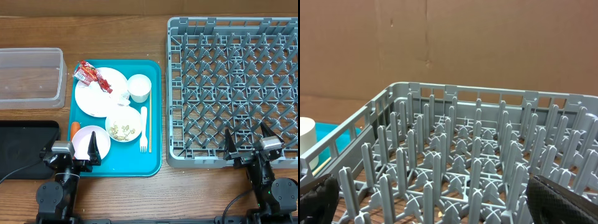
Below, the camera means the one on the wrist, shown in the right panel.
Depth of the spot at column 569, row 193 from the viewer? Answer in metres. Answer in JSON. -> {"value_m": 0.08}
Looking at this photo, would you say the rack at column 484, row 155 is nearer to the camera than the spot at column 409, row 213? Answer in JSON. -> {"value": false}
Relative to the camera, is the spot at column 338, row 121 nearer than the spot at column 416, row 193? Answer in JSON. -> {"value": false}
